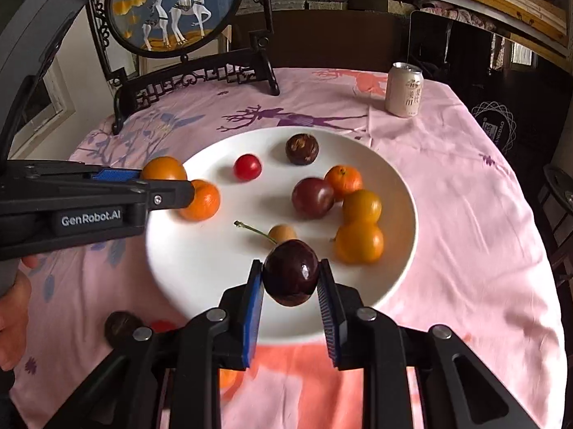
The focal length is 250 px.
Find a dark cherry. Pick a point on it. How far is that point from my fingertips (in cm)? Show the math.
Where the fingertips would meet: pixel (294, 273), depth ~ 12.9 cm
Dark cherry: pixel (291, 272), depth ~ 10.5 cm
Forward = object depth - fingertip depth = 10.5 - 12.9 = -2.4 cm
Right of the fingertips ~ -0.1 cm
Down from the fingertips ~ -0.7 cm
Total distance = sqrt(forward**2 + right**2 + down**2) = sqrt((-2.4)**2 + (-0.1)**2 + (-0.7)**2) = 2.5 cm
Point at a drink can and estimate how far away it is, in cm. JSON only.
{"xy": [403, 89], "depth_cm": 35.9}
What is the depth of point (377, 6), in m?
0.847
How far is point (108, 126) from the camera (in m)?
0.478
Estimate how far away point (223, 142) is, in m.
0.299
